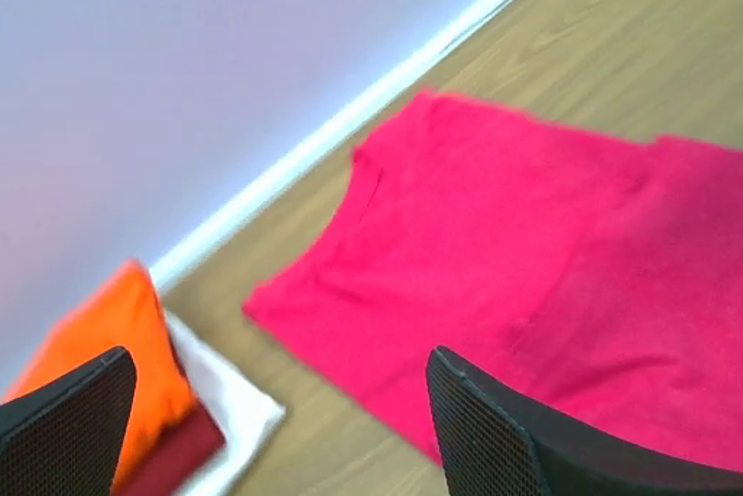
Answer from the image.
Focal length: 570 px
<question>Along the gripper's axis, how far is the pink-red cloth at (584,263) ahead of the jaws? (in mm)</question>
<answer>The pink-red cloth at (584,263): 165 mm.</answer>
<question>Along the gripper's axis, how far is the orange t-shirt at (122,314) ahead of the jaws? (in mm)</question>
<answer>The orange t-shirt at (122,314): 200 mm.</answer>
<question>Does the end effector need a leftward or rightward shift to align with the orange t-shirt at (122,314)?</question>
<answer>Left!</answer>
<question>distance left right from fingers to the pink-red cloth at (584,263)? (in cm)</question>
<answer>19.0 cm to the right.</answer>
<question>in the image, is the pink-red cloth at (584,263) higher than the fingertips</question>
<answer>Yes.</answer>
